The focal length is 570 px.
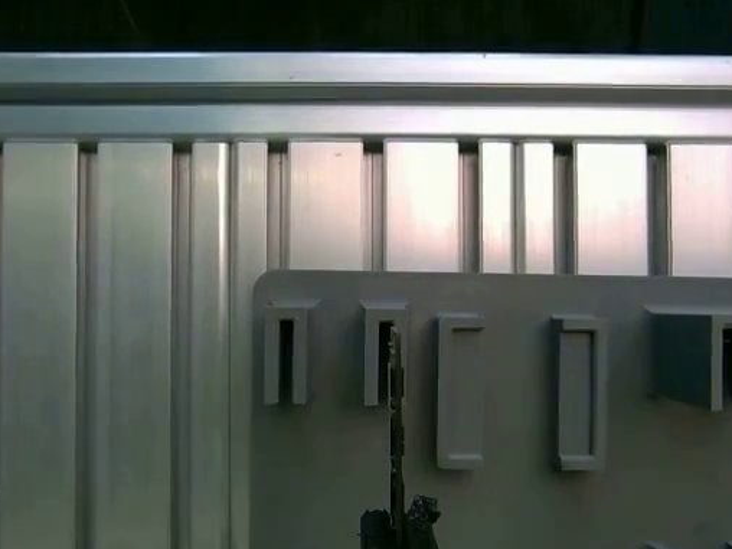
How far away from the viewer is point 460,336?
21.9 cm

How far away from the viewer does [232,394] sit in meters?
0.231

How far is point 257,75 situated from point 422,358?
0.440 ft

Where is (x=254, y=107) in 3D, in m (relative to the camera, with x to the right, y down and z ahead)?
(-0.046, -0.069, 0.238)

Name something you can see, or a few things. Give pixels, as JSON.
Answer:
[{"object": "ram", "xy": [398, 402]}]

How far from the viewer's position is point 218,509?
0.229m

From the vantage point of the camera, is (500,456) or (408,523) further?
(500,456)

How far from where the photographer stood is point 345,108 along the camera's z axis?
0.784 ft

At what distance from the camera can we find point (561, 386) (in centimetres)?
21.9

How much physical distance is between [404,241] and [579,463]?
11.0 cm

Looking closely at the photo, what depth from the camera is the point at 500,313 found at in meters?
0.229

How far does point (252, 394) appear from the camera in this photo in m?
0.227

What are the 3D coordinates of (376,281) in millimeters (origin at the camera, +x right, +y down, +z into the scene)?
(4, 3, 230)

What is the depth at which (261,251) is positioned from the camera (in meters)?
0.235

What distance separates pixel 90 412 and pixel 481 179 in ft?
0.617

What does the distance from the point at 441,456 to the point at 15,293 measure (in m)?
0.184

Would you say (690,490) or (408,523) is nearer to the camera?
(408,523)
